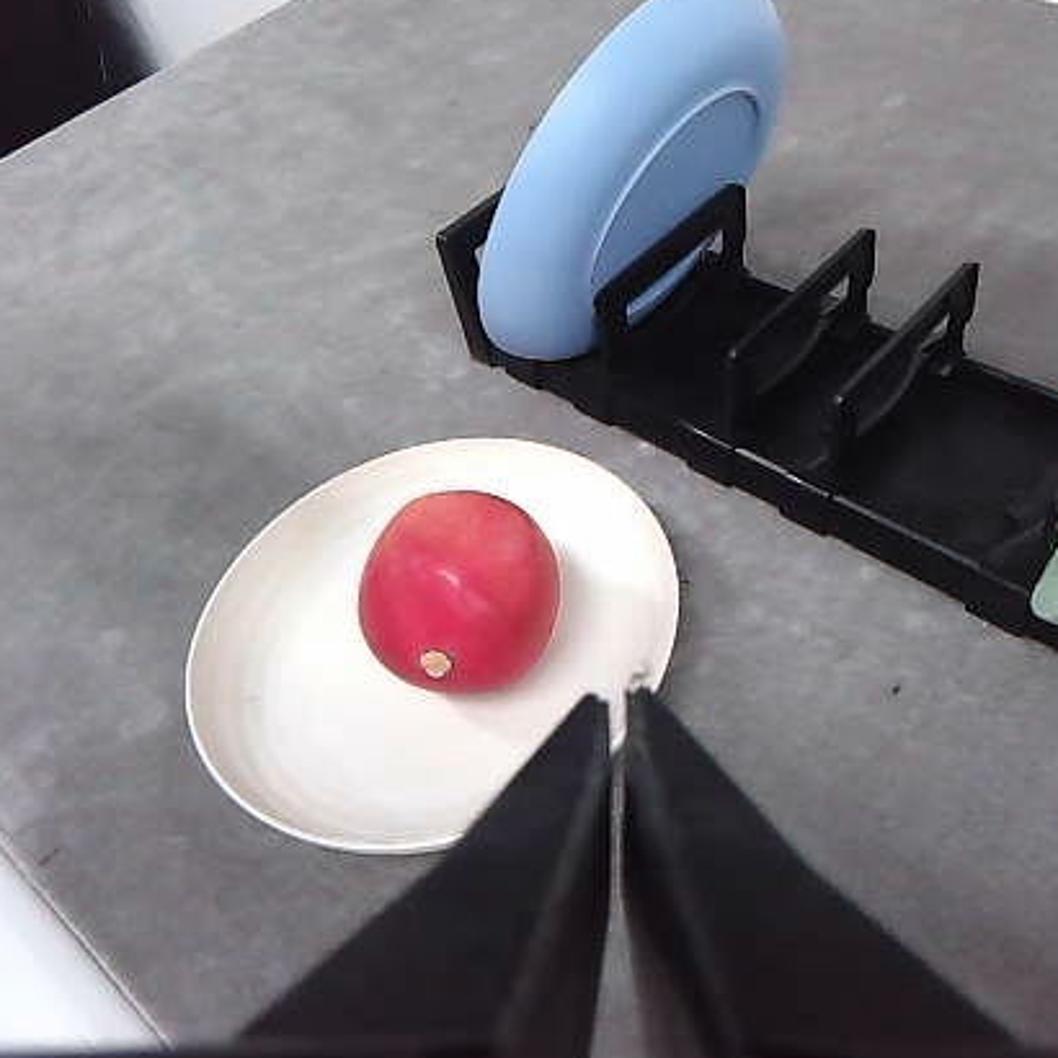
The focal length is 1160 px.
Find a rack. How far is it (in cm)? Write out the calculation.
Pixel: (943, 463)
Endpoints: (829, 532), (968, 264)
Size in pixels = sqrt((968 - 829)^2 + (532 - 264)^2) = 302 px
Physical size ≈ 13.0 cm
Distance from the camera = focal length * physical size / size in pixels = 1160 * 13.0 / 302 = 49.9 cm
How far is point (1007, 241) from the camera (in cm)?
63.2
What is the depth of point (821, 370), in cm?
56.0
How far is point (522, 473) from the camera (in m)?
0.534
